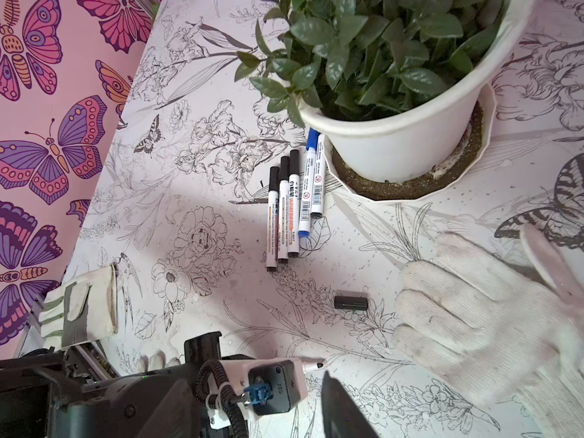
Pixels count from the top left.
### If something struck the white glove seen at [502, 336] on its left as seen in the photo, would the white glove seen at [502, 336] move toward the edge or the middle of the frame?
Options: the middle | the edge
the edge

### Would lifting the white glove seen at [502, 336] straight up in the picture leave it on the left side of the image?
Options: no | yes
no

